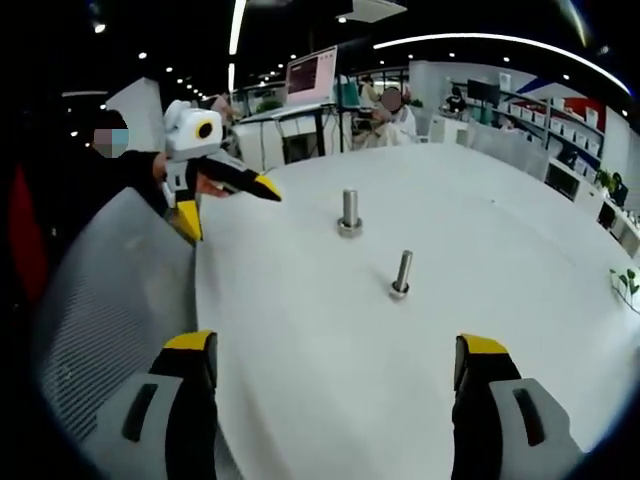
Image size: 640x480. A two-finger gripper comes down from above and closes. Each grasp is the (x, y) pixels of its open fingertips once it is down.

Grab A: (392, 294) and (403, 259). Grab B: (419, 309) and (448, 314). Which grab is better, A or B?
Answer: A

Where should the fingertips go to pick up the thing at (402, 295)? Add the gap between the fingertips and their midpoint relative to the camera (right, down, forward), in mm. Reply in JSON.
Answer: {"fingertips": [[381, 286], [421, 268]], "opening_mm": 52, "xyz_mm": [73, 31, 197]}

